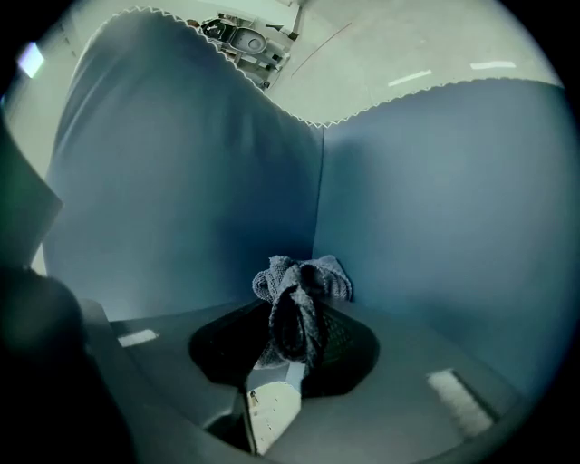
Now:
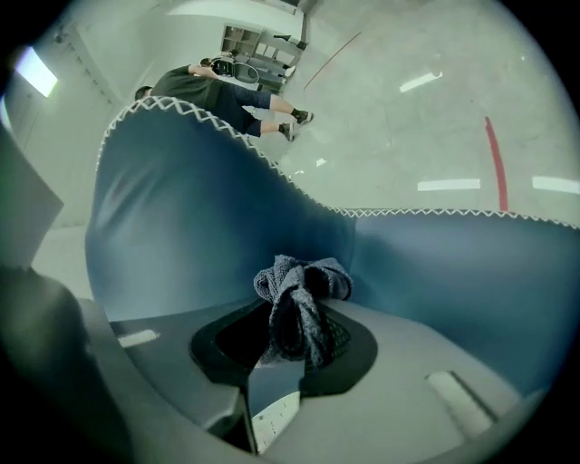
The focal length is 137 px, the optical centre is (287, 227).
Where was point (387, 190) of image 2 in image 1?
hidden
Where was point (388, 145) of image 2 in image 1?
hidden
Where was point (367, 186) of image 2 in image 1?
hidden
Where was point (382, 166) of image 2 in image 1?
hidden
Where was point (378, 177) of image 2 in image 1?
hidden
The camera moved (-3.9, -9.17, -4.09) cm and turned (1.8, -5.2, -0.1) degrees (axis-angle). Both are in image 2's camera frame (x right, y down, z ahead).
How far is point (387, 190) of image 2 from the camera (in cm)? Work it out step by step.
In image 1: hidden, so can't triangulate
Depth by eye ≈ 47.2 cm
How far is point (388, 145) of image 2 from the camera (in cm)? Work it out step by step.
In image 1: hidden, so can't triangulate
Depth by eye ≈ 45.3 cm
